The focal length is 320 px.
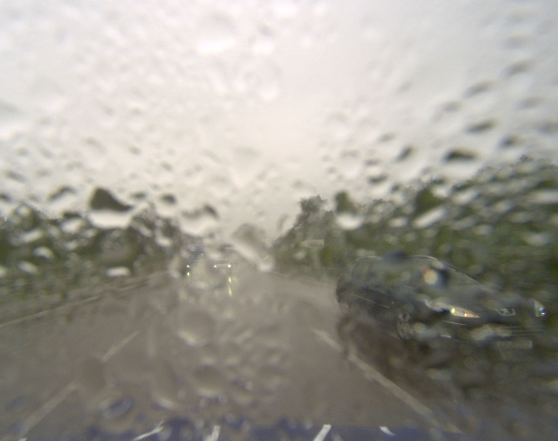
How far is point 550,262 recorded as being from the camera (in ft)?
26.4

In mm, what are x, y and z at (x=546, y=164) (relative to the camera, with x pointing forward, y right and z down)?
(39250, 25760, -5026)

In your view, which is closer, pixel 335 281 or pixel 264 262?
pixel 335 281

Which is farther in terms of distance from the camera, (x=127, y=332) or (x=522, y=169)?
(x=522, y=169)

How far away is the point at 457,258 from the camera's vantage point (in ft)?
35.3

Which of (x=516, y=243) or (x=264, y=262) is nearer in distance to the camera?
(x=516, y=243)

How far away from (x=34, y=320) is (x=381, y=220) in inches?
2328

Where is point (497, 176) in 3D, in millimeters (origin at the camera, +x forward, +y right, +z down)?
(40597, 22416, -4112)

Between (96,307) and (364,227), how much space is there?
204 ft

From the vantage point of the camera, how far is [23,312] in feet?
32.0

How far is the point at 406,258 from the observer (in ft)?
47.2

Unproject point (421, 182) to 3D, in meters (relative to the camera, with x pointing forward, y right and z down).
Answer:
(52.10, 19.37, -4.81)

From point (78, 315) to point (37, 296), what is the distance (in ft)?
24.8

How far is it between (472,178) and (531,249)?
4267cm

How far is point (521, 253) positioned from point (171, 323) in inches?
324

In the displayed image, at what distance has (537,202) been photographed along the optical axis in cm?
3673

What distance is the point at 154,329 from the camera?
23.2ft

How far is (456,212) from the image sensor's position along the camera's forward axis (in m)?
44.9

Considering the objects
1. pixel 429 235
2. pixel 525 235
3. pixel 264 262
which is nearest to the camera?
pixel 525 235

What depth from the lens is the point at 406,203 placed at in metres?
52.8

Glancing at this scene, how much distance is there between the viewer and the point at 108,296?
14.2 meters

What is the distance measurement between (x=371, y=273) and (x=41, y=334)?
8.66 metres

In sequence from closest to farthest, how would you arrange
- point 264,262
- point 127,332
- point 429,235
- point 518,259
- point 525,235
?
point 127,332 → point 518,259 → point 525,235 → point 429,235 → point 264,262
